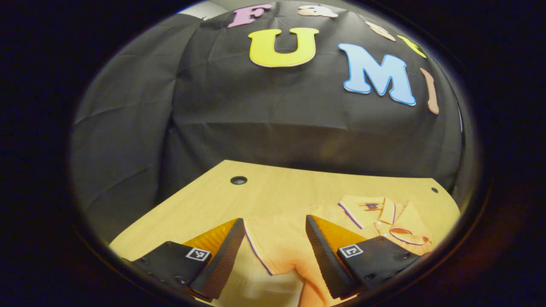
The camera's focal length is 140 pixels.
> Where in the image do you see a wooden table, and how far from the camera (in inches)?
(273,187), 15.5 in
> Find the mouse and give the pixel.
I don't see the mouse anywhere in the frame.
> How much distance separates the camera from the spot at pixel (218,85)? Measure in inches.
About 19.8 in.
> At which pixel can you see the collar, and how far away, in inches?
(376,211), 9.5 in
